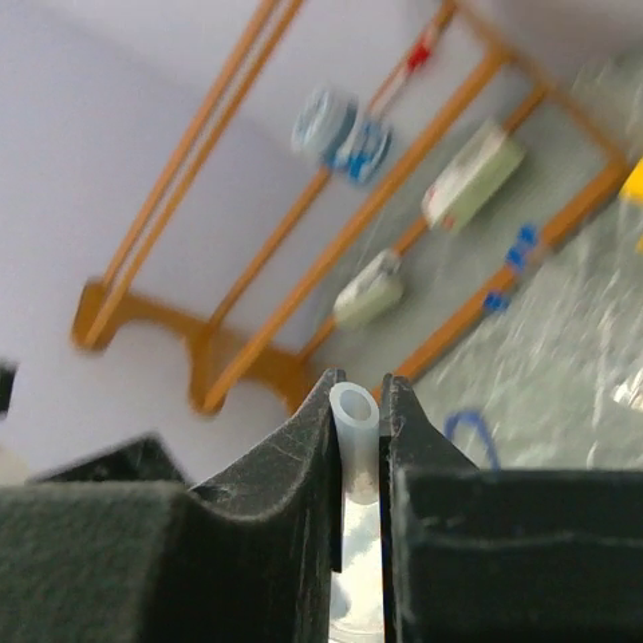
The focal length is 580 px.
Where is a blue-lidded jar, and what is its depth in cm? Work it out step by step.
Location: (342, 134)
Edges: (303, 111), (385, 157)
Apparent span = √((385 - 303)² + (157 - 111)²) = 94 px
Actual span ≈ 8.3 cm
Distance from the camera = focal length × actual span / apparent span = 580 × 8.3 / 94 = 51.2 cm
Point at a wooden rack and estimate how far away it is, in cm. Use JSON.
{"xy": [231, 358], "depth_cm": 67.4}
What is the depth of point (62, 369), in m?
0.69
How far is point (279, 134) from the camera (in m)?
0.88
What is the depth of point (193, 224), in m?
0.80
